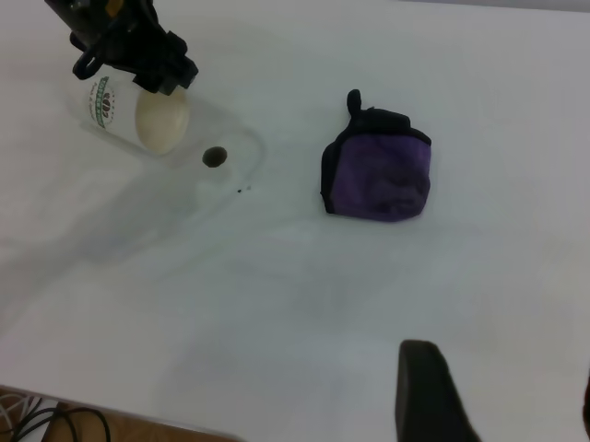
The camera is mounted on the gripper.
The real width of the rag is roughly 111 mm.
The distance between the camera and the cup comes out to 599 mm.
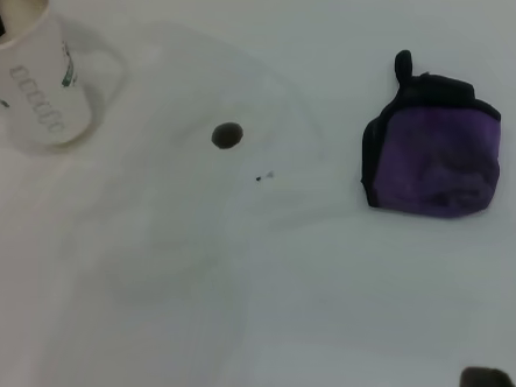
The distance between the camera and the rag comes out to 567 mm.
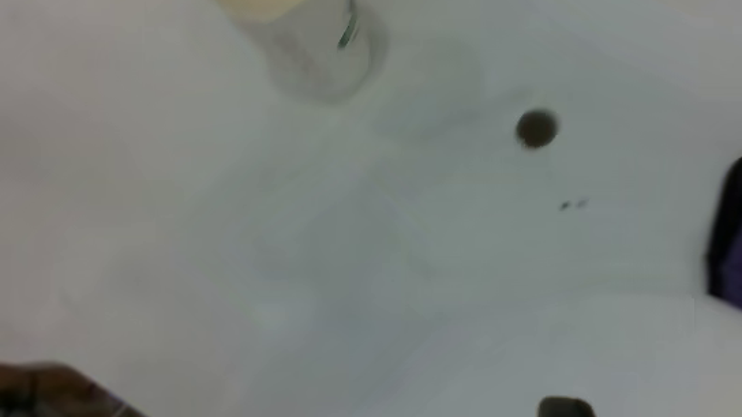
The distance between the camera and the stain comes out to 552 mm.
